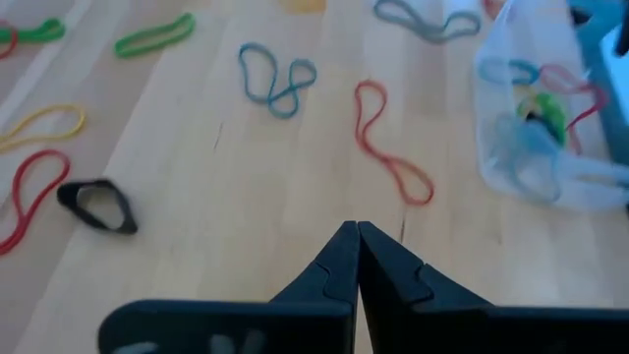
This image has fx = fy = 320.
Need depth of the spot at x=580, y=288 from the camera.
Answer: 26 cm
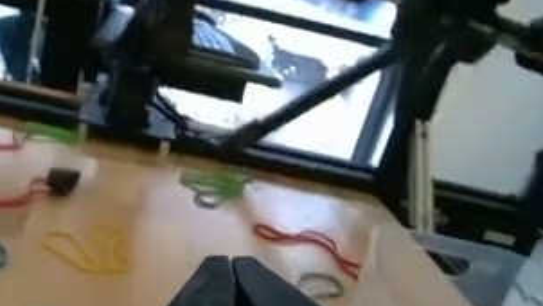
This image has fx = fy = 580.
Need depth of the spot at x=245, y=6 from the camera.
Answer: 337 cm
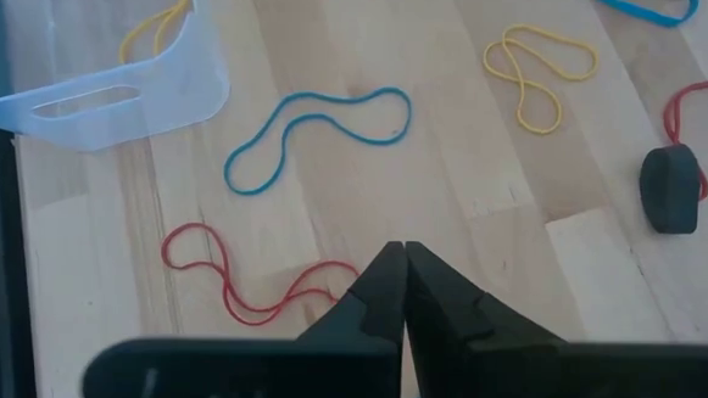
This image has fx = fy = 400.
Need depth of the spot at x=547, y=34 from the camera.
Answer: 27 cm
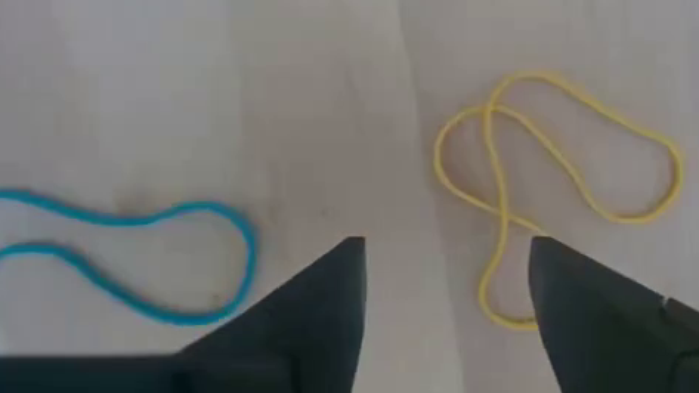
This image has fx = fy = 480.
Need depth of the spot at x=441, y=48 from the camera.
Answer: 14 cm
